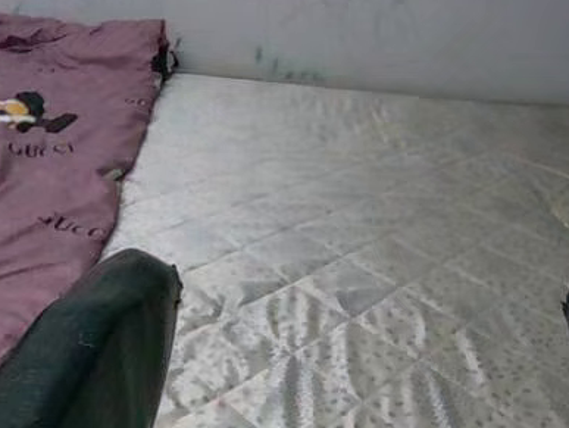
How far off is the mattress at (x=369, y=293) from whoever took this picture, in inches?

Approx. 29.6 in

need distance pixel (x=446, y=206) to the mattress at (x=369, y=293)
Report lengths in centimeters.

Approx. 29.6 cm

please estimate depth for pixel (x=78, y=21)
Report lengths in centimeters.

Approx. 141.2 cm

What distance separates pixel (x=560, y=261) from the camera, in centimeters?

Approx. 85.6 cm

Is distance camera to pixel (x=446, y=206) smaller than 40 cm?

No

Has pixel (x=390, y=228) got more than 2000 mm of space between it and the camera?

No

